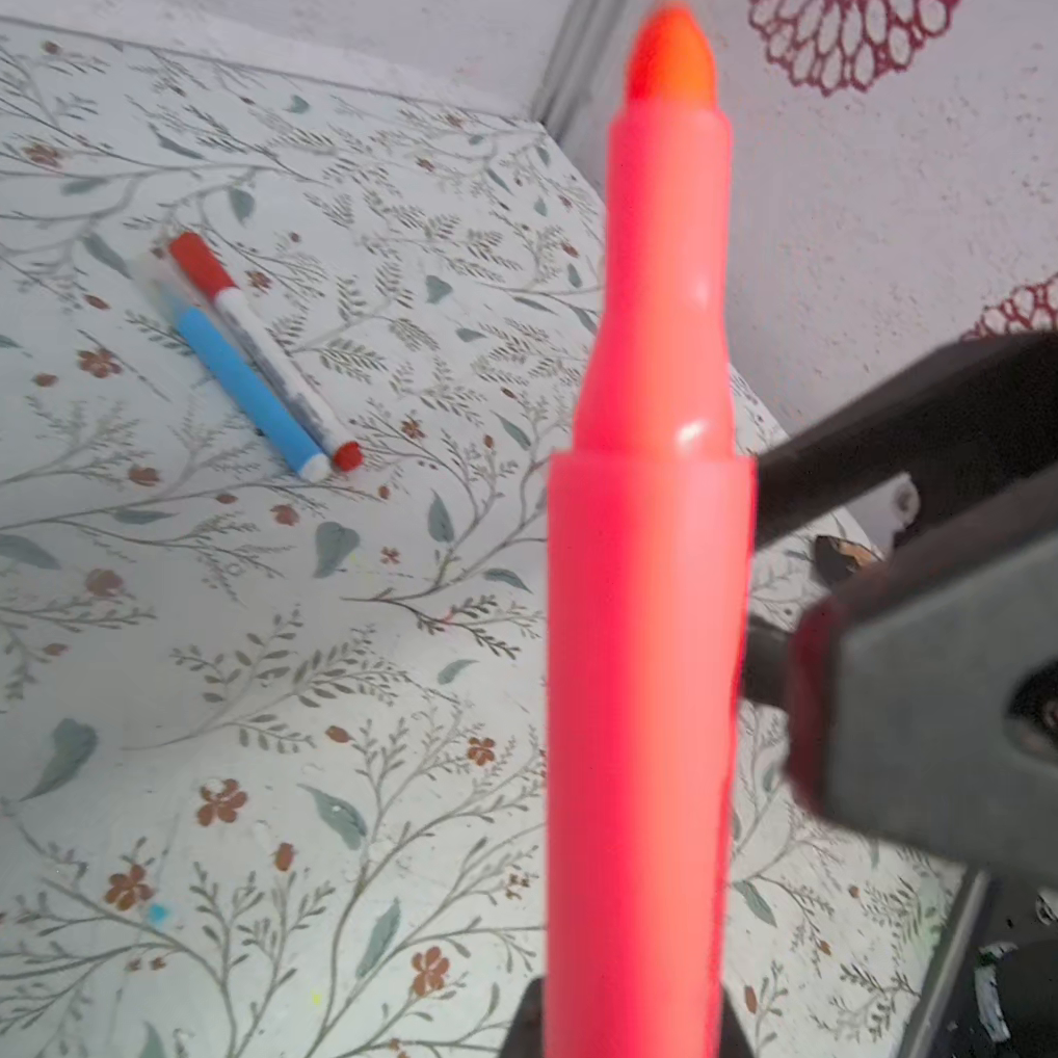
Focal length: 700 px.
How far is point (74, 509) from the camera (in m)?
0.278
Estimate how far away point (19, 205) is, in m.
0.333
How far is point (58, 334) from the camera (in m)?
0.311
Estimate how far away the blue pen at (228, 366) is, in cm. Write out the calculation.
Real size ≈ 14.0 cm
Opposite edges: (148, 270), (322, 479)
Size in the image = √((322 - 148)² + (479 - 270)²) = 272 px
Depth = focal length × real size / size in the image = 700 × 14.0 / 272 = 36.0 cm
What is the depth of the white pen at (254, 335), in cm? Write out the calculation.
Real size ≈ 14.7 cm
Opposite edges: (178, 236), (356, 467)
Size in the image = √((356 - 178)² + (467 - 236)²) = 292 px
Depth = focal length × real size / size in the image = 700 × 14.7 / 292 = 35.2 cm
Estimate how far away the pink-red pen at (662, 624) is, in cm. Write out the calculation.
Real size ≈ 1.4 cm
Opposite edges: (549, 624), (743, 625)
Size in the image = √((743 - 549)² + (625 - 624)²) = 194 px
Depth = focal length × real size / size in the image = 700 × 1.4 / 194 = 5.1 cm
